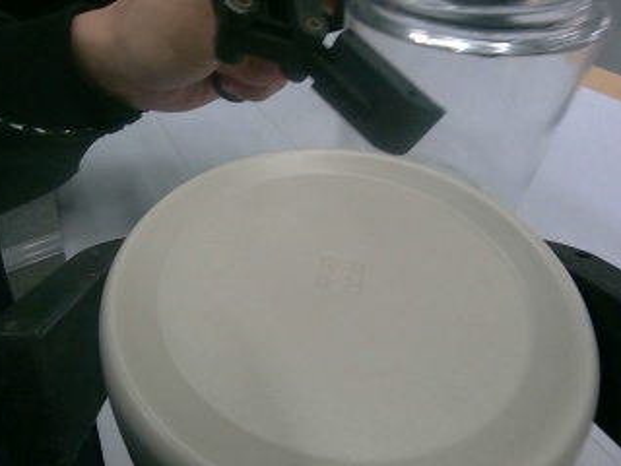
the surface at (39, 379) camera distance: 2 inches
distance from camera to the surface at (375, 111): 5 inches
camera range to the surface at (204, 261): 3 inches
